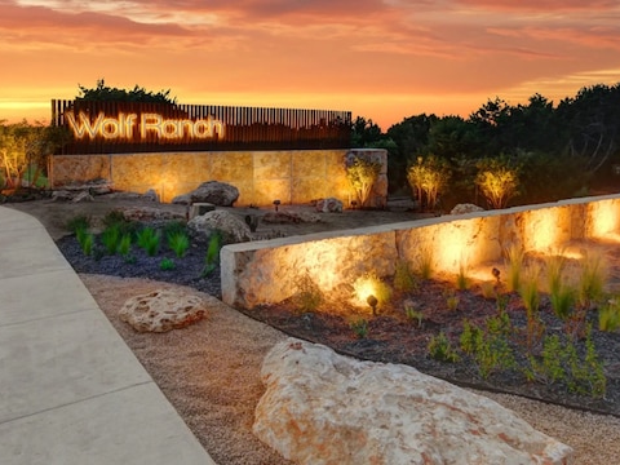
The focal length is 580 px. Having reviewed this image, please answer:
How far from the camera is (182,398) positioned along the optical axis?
4.40 meters

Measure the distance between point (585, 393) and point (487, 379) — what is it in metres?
0.78

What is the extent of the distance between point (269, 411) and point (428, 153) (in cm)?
2348

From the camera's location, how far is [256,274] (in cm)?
677

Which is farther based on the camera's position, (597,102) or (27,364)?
(597,102)

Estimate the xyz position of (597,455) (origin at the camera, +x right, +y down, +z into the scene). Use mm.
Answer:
(1862, 1444, 3729)

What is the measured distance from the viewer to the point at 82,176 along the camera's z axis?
58.2 feet

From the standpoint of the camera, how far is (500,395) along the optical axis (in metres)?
4.66

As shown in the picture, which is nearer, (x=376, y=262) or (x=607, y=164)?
(x=376, y=262)

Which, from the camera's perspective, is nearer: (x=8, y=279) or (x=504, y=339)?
(x=504, y=339)

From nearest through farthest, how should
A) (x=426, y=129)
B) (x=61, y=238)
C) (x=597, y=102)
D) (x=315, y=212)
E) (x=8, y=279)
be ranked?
(x=8, y=279) < (x=61, y=238) < (x=315, y=212) < (x=426, y=129) < (x=597, y=102)

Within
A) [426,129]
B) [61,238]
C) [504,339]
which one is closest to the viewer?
[504,339]

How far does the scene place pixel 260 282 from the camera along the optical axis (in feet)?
22.3

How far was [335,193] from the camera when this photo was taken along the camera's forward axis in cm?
2308

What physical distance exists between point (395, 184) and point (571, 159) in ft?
33.7

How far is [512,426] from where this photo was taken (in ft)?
11.2

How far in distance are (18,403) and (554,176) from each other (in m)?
25.5

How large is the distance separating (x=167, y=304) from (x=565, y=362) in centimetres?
394

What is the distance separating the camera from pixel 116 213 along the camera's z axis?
12.2 metres

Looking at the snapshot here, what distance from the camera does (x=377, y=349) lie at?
226 inches

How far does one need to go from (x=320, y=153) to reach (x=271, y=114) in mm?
2463

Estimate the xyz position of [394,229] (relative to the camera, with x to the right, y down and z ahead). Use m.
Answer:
(1.20, -0.05, 8.22)

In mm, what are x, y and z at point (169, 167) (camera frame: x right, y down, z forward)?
(-4615, -2150, 19253)
